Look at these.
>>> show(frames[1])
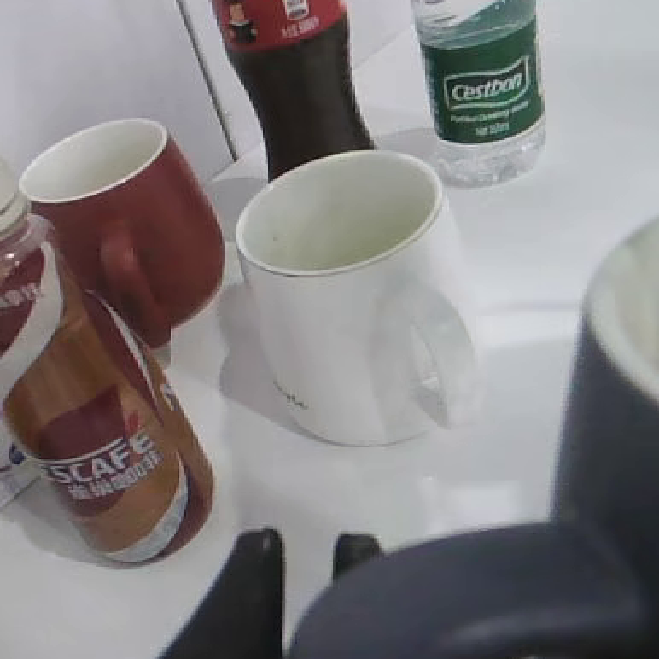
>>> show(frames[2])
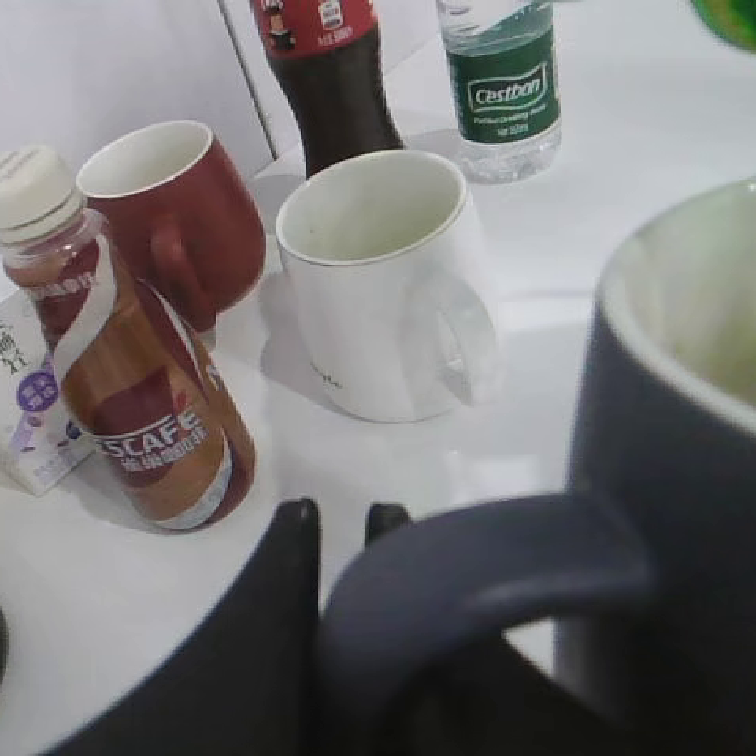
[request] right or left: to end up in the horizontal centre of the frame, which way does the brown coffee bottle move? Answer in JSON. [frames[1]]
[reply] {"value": "right"}
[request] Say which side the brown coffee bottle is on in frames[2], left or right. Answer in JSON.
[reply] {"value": "left"}
